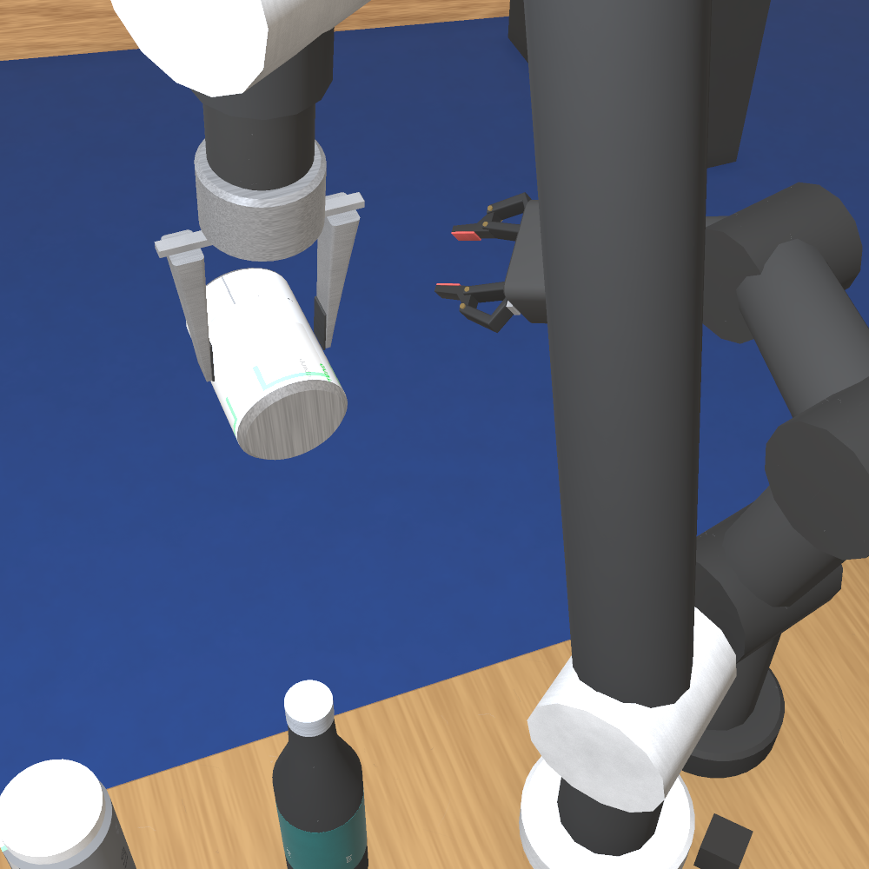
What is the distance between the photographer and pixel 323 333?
83.2cm

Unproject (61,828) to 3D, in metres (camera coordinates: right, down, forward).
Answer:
(-0.237, 0.251, 0.822)

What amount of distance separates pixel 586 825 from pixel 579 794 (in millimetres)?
35

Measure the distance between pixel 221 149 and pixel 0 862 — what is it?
23.19 inches

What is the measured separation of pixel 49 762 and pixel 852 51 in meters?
2.839

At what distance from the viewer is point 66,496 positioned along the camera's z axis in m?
2.155

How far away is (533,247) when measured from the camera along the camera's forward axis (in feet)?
3.303

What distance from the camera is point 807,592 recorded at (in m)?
0.882

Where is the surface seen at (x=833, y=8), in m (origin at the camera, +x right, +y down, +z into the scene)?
(1.008, -1.076, 3.264)

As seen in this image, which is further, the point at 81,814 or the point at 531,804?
the point at 531,804

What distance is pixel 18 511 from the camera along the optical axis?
213.2cm

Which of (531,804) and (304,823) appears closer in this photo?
(304,823)

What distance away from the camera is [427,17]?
10.456ft

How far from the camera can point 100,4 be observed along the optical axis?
301.0 centimetres

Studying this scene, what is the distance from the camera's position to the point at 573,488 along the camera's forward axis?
2.253ft

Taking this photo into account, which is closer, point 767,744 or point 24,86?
point 767,744

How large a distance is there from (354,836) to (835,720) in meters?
0.415

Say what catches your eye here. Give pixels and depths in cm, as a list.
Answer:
- bottle [319,786]: 83.0 cm
- cube [723,845]: 94.4 cm
